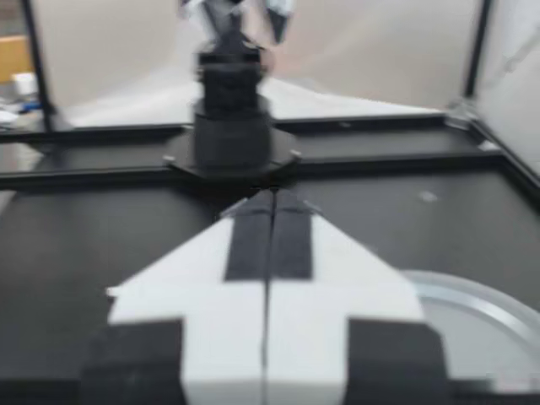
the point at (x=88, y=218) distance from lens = 741 millimeters
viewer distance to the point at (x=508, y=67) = 870 millimeters
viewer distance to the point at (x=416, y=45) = 1038 millimeters
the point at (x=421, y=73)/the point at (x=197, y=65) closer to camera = the point at (x=197, y=65)
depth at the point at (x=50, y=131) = 1006 millimeters
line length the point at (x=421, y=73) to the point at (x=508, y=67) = 209 millimeters
